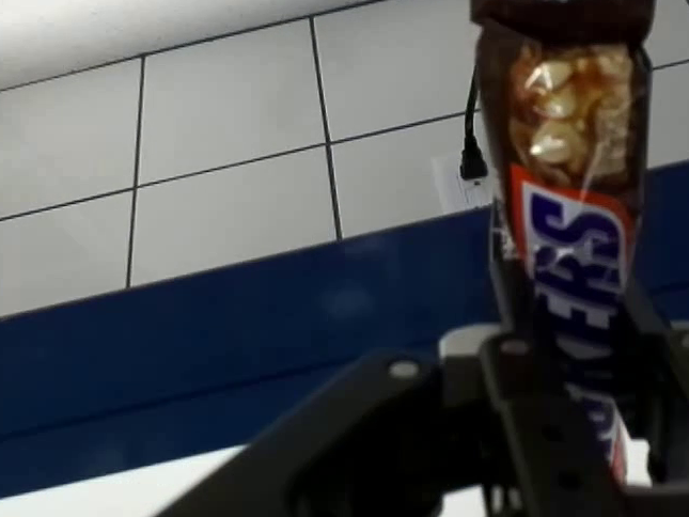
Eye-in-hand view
Q: The slim brown snack wrapper at pixel 575,109 is how far from the camera? Reply in plain English.
A: From where the picture was taken, the slim brown snack wrapper at pixel 575,109 is about 12.9 cm away.
Q: The surface at 384,234 is how far from the camera? Reply in plain English.
A: From where the picture was taken, the surface at 384,234 is about 29.2 cm away.
Q: The surface at 528,476 is how far from the camera? Reply in plain English.
A: From where the picture was taken, the surface at 528,476 is about 8.8 cm away.
Q: The surface at 304,362 is how far from the camera? Reply in plain English.
A: From where the picture was taken, the surface at 304,362 is about 27.2 cm away.
Q: The surface at 682,26 is how far from the camera? Reply in plain English.
A: From where the picture was taken, the surface at 682,26 is about 77.6 cm away.
